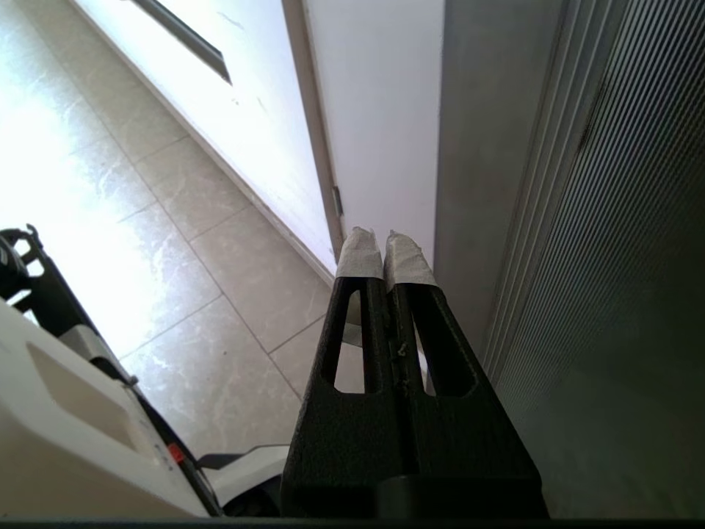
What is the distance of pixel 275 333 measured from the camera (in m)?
1.505

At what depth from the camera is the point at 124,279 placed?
1.716 m

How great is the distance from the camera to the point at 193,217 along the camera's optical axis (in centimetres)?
183.1

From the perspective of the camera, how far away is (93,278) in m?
1.743

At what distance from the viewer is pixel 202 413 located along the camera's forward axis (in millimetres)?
1391

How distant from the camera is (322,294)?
1.554 m

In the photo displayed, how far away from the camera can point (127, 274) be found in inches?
67.98

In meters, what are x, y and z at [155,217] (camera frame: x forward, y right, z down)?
(1.864, -0.780, -0.183)

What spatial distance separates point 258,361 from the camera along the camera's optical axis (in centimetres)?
145.8

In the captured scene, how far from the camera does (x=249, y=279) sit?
5.352ft

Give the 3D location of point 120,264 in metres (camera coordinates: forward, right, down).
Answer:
(1.759, -0.868, -0.001)

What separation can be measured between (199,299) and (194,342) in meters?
0.160

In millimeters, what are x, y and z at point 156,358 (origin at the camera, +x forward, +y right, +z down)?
(1516, -631, 302)

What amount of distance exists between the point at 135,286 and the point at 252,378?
0.607 m
